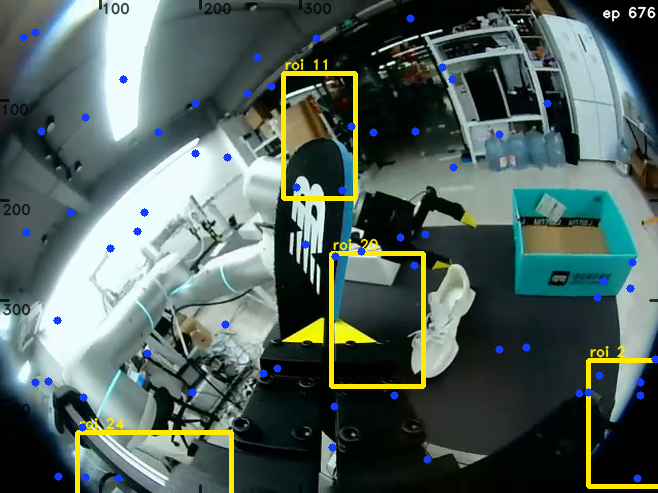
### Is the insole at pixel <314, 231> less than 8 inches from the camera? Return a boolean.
True

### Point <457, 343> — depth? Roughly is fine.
About 17 inches.

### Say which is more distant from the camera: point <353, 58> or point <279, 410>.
Point <353, 58>.

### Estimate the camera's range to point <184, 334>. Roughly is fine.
About 73 inches.

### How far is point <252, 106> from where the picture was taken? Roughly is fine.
About 159 inches.

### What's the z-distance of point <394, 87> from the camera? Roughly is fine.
About 119 inches.

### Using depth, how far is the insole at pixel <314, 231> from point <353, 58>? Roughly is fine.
About 180 inches.

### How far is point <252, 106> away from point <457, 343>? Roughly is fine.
About 211 inches.

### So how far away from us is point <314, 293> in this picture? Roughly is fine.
About 5 inches.

